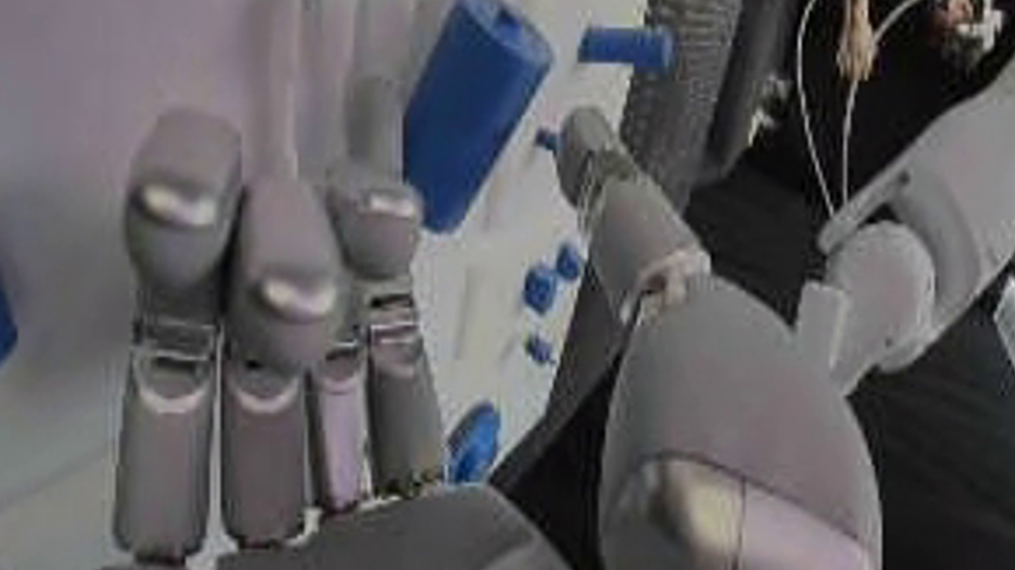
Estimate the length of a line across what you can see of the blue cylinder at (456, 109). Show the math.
True size ≈ 3.3 cm
Opposite edges: (414, 88), (508, 135)
Size in pixels = √((508 - 414)² + (135 - 88)²) = 105 px
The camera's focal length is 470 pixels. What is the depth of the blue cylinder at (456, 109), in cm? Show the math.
Distance = focal length · true size / size in pixels = 470 · 3.3 / 105 = 14.8 cm
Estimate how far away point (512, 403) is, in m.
0.37
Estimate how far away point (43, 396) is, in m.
0.10
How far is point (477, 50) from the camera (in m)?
0.14
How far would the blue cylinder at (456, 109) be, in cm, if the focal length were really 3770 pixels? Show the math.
Distance = focal length · true size / size in pixels = 3770 · 3.3 / 105 = 118.5 cm
